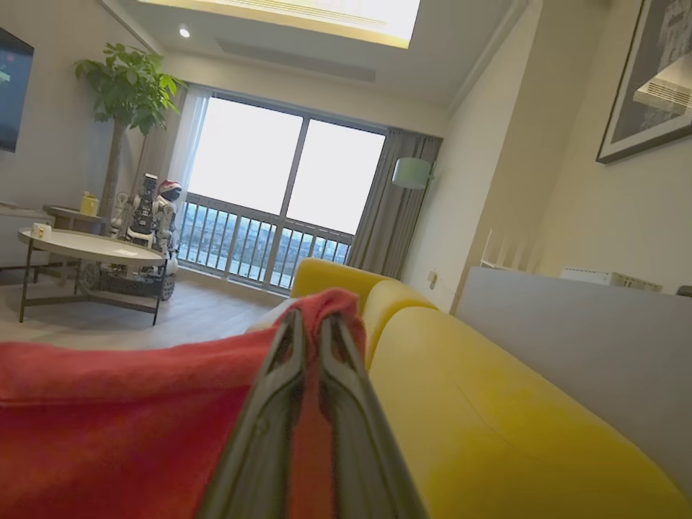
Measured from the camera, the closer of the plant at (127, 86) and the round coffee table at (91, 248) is the round coffee table.
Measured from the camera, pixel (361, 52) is 9.9 ft away.
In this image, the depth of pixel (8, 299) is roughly 6.2 ft.
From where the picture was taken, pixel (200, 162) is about 13.0 ft away.
